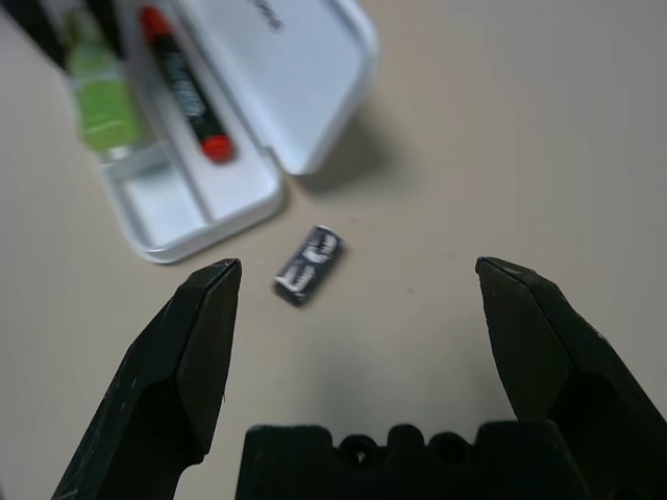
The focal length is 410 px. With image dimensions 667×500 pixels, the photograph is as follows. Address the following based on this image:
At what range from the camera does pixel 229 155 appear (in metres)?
0.238

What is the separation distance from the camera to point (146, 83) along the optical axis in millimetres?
257

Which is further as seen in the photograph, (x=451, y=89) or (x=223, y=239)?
(x=451, y=89)

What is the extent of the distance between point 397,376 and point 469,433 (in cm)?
4.2

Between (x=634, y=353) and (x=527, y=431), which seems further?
(x=634, y=353)

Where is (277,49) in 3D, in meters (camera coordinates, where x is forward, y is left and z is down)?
(0.214, 0.026, -0.105)

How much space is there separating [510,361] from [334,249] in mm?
129

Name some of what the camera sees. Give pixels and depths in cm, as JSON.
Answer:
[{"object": "cylinder", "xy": [310, 267], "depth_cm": 21.3}]

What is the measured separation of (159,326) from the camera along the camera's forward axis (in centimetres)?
8.7

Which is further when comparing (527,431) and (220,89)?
(220,89)

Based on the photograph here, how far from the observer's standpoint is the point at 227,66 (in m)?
0.252

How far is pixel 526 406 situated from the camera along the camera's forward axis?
89 mm

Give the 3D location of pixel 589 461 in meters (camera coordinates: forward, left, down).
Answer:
(0.074, -0.047, 0.039)

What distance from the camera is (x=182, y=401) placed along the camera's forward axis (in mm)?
77

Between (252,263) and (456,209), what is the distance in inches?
4.71

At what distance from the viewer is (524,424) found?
0.203 feet

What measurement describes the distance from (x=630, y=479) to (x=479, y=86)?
256 millimetres

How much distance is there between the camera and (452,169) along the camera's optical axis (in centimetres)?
24.7
